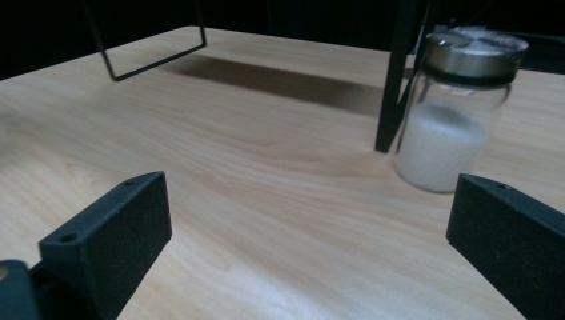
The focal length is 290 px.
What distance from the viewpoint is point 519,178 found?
225 mm

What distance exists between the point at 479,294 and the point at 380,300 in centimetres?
5.3

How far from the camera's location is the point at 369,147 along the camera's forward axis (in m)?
0.26

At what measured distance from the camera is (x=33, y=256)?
176 millimetres

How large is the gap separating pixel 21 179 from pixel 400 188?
0.988 ft

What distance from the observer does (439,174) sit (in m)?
0.20

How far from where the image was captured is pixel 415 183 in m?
0.22

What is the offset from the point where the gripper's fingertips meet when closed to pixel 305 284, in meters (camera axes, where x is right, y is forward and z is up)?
(0.004, 0.047, -0.062)

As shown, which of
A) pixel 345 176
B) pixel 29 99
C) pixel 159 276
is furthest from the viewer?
pixel 29 99

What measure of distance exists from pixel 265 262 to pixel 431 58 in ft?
0.54

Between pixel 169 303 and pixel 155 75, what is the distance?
34.5 centimetres

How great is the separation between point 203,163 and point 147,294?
0.12 meters

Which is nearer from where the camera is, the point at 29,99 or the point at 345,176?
the point at 345,176

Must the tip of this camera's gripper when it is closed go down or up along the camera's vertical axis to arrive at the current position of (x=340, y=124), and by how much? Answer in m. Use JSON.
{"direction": "up", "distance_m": 0.042}

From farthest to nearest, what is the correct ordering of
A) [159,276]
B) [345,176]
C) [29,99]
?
1. [29,99]
2. [345,176]
3. [159,276]

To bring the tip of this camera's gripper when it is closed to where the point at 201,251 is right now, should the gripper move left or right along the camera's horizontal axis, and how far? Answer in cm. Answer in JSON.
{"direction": "left", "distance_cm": 5.8}

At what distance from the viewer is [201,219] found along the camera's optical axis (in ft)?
0.65

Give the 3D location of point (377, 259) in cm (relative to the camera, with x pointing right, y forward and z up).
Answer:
(5.7, 17.1, -5.9)

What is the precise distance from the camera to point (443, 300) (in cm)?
15.0

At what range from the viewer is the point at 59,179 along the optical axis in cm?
23.3

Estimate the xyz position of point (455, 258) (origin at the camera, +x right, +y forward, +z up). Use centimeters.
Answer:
(10.3, 17.1, -5.8)

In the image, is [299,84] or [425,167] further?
[299,84]

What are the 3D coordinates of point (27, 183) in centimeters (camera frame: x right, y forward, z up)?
(-20.3, 23.0, -1.9)

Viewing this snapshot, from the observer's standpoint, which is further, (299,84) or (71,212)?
(299,84)

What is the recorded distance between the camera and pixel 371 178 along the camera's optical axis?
0.23 metres

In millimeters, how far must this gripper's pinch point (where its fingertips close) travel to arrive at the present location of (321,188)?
111

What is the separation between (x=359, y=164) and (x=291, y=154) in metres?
0.06
